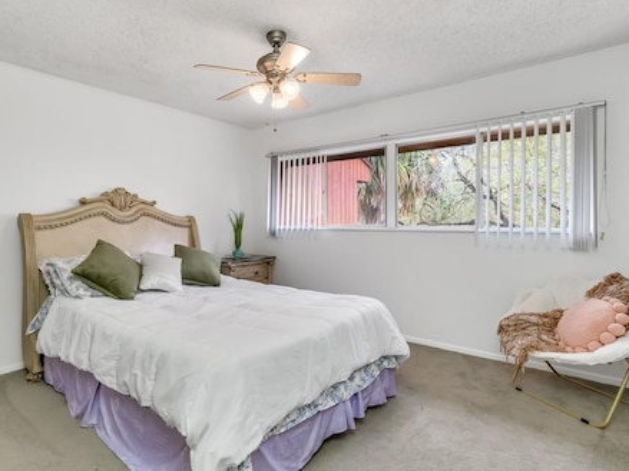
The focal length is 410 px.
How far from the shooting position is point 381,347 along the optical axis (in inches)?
107

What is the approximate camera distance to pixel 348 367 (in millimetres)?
2368

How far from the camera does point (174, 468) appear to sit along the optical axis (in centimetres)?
178

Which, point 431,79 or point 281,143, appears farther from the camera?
point 281,143

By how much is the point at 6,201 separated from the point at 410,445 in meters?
3.35

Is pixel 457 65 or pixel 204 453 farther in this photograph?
pixel 457 65

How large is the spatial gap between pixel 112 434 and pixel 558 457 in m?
2.35

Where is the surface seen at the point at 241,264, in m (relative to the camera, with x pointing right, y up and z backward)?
(-0.83, -0.31, -4.42)

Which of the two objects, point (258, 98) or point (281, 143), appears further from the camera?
point (281, 143)

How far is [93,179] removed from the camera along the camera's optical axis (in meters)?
3.53

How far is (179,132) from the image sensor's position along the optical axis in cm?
436

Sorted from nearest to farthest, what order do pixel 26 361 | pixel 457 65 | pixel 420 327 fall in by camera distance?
pixel 26 361
pixel 457 65
pixel 420 327

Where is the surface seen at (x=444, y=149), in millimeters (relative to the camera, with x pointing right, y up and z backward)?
(1250, 854, -4200)

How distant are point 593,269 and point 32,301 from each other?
4339mm

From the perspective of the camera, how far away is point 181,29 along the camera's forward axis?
2545 millimetres

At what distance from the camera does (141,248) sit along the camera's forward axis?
12.5ft

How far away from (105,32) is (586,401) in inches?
161

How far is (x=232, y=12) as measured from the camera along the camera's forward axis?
7.74 feet

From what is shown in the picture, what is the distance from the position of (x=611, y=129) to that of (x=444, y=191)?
4.33 ft

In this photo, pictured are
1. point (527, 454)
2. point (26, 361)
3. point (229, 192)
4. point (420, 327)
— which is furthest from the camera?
point (229, 192)

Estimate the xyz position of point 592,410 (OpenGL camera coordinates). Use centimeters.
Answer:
(174, -111, -290)

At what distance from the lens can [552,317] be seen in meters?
3.19

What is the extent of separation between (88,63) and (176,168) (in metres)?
1.50
